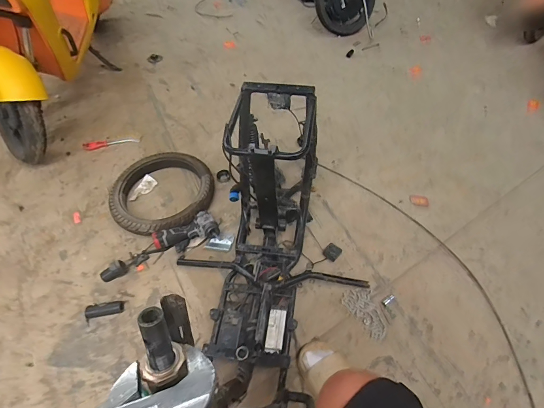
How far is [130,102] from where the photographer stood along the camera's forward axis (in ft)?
5.10

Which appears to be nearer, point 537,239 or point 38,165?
point 537,239

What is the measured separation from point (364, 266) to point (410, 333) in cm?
23.3

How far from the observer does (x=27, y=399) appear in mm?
843

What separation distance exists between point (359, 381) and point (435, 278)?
740 millimetres

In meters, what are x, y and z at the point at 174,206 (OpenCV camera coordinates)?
(-0.361, 0.010, 1.187)

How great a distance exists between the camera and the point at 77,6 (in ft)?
5.09

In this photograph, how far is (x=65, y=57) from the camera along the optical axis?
1.30 metres

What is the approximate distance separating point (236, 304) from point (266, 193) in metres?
0.34

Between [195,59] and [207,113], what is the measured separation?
529 millimetres

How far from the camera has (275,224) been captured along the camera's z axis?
0.95m

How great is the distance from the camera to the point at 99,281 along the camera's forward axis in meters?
1.03

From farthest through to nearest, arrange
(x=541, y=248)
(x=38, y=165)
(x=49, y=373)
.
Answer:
(x=38, y=165) → (x=541, y=248) → (x=49, y=373)

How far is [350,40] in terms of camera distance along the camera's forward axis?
1.79m

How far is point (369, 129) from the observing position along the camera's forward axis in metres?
1.38

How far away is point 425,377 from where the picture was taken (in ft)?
2.64

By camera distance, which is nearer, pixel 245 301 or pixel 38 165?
pixel 245 301

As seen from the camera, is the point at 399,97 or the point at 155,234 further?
the point at 399,97

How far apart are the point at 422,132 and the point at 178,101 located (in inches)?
45.36

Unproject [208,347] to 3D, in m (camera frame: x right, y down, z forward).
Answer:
(-0.163, 0.375, 0.828)

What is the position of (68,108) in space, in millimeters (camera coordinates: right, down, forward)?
(-973, -460, 1567)

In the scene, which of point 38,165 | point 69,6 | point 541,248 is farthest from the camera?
point 69,6

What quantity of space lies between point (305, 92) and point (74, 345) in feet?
3.13
